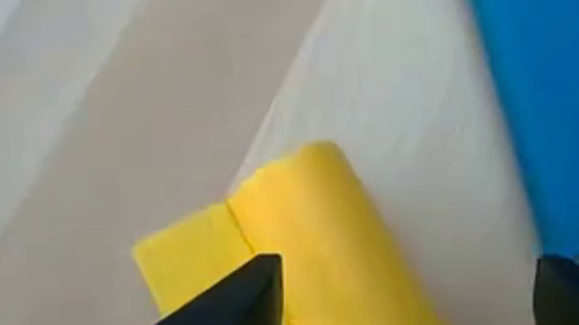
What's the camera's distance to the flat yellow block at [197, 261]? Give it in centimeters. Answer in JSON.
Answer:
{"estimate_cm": 13.9}
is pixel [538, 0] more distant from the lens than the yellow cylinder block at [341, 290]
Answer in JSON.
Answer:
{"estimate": true}
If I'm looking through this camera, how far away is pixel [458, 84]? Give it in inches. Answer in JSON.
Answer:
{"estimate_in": 6.4}
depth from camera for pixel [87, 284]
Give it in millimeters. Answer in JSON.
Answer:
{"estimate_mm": 159}
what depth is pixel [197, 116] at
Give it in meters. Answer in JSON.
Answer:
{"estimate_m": 0.168}
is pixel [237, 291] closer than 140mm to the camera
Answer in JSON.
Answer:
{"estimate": true}
